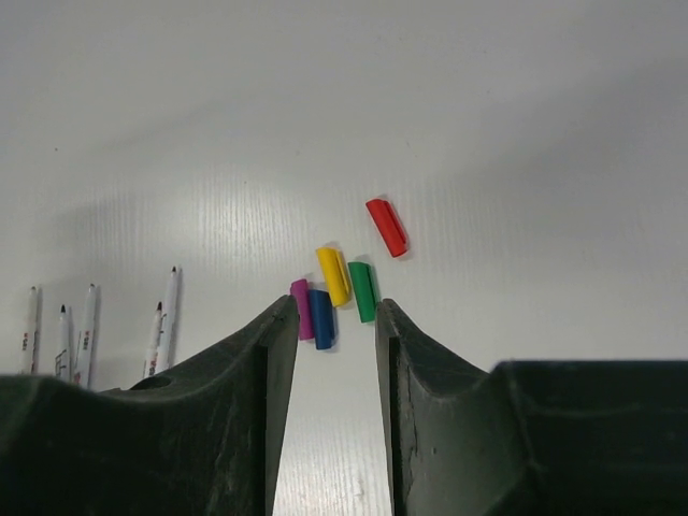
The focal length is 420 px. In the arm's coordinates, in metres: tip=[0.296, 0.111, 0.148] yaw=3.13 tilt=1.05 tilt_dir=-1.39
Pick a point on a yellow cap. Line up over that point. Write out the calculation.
Yellow cap: pixel (333, 268)
Going straight down, the gripper lands at: (411, 307)
Error right in the image ≈ -0.051 m
Error up in the image ≈ 0.026 m
Image right, in the arm's axes = (cos(yaw), sin(yaw)) = (cos(3.13), sin(3.13)) = (-1.000, 0.012)
Image up, in the arm's axes = (-sin(yaw), cos(yaw)) = (-0.012, -1.000)
Move = error right × image right + error up × image up = -0.051 × (-1.000, 0.012) + 0.026 × (-0.012, -1.000) = (0.051, -0.027) m
Target = tip + move = (0.296, 0.111) + (0.051, -0.027) = (0.347, 0.084) m
Distance to move = √(0.051² + (-0.027)²) = 0.058 m
Lined up to begin with (within 0.02 m)? 0.058 ≥ 0.02, so no
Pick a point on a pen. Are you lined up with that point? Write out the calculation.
Pen: pixel (27, 366)
Going straight down, the gripper lands at: (411, 307)
Error right in the image ≈ -0.336 m
Error up in the image ≈ -0.053 m
Image right, in the arm's axes = (cos(yaw), sin(yaw)) = (cos(3.13), sin(3.13)) = (-1.000, 0.012)
Image up, in the arm's axes = (-sin(yaw), cos(yaw)) = (-0.012, -1.000)
Move = error right × image right + error up × image up = -0.336 × (-1.000, 0.012) + (-0.053) × (-0.012, -1.000) = (0.337, 0.049) m
Target = tip + move = (0.296, 0.111) + (0.337, 0.049) = (0.633, 0.160) m
Distance to move = √(0.337² + 0.049²) = 0.341 m
Lined up (within 0.02 m)? 0.341 ≥ 0.02, so no
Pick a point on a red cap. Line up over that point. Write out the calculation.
Red cap: pixel (381, 210)
Going straight down, the gripper lands at: (411, 307)
Error right in the image ≈ -0.019 m
Error up in the image ≈ 0.065 m
Image right, in the arm's axes = (cos(yaw), sin(yaw)) = (cos(3.13), sin(3.13)) = (-1.000, 0.012)
Image up, in the arm's axes = (-sin(yaw), cos(yaw)) = (-0.012, -1.000)
Move = error right × image right + error up × image up = -0.019 × (-1.000, 0.012) + 0.065 × (-0.012, -1.000) = (0.018, -0.065) m
Target = tip + move = (0.296, 0.111) + (0.018, -0.065) = (0.314, 0.046) m
Distance to move = √(0.018² + (-0.065)²) = 0.067 m
Lined up to begin with (within 0.02 m)? 0.067 ≥ 0.02, so no
